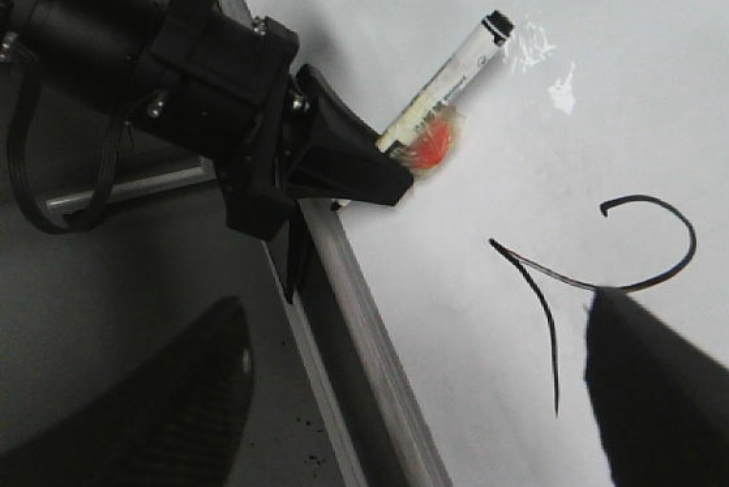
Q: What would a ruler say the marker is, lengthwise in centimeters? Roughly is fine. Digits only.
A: 9
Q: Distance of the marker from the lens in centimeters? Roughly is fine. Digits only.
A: 31
